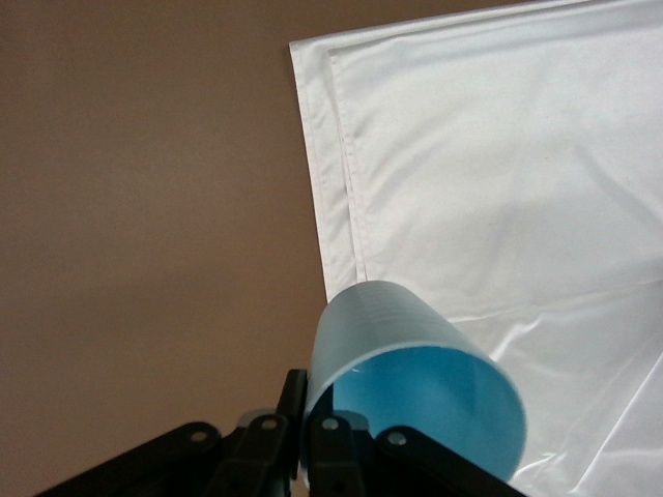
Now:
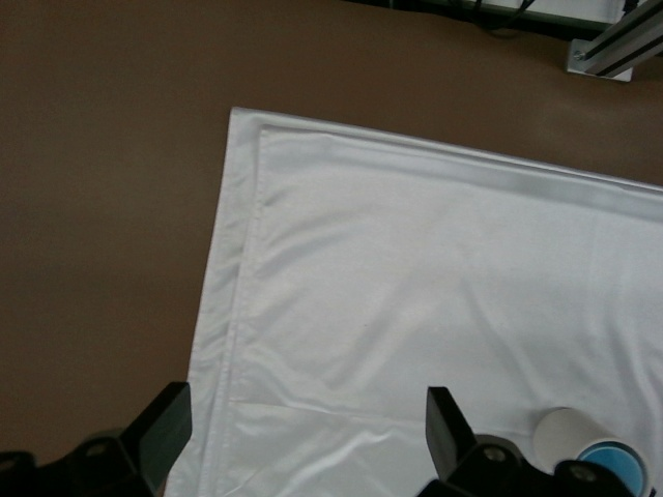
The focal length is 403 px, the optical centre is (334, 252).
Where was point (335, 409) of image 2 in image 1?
[481, 313]
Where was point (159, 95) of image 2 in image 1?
[205, 59]
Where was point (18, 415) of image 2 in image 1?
[191, 411]
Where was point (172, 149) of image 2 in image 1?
[240, 112]
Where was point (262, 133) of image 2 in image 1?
[331, 60]
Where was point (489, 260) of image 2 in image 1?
[600, 116]
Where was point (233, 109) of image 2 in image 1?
[291, 45]
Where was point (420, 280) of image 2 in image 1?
[532, 161]
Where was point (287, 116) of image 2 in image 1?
[347, 33]
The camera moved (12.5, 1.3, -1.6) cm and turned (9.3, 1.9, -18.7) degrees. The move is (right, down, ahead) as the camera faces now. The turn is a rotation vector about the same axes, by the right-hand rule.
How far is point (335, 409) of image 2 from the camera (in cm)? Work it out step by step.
Match in image 1: (481, 313)
Lens distortion: small
Without the rotation = (481, 313) rotated by (-9.3, -1.9, 18.7) degrees = (434, 424)
Parallax in x = 434 - 335 = 99 px
Pixels from centre = 434 - 334 = 100 px
Depth = (focal length * move right - pixels from centre * move ahead) / parallax = (403 * 12.5 - 100 * (-1.6)) / 99 = (5037.5 - (-160)) / 99 = 5197.5 / 99 = 52.5 cm
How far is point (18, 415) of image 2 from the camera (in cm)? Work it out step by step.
Match in image 1: (191, 411)
Lens distortion: small
Without the rotation = (191, 411) rotated by (-9.3, -1.9, 18.7) degrees = (106, 431)
Parallax in x = 106 - 18 = 88 px
Pixels from centre = 106 - 334 = -228 px
Depth = (focal length * move right - pixels from centre * move ahead) / parallax = (403 * 12.5 - (-228) * (-1.6)) / 88 = (5037.5 - 364.8) / 88 = 4672.7 / 88 = 53.1 cm
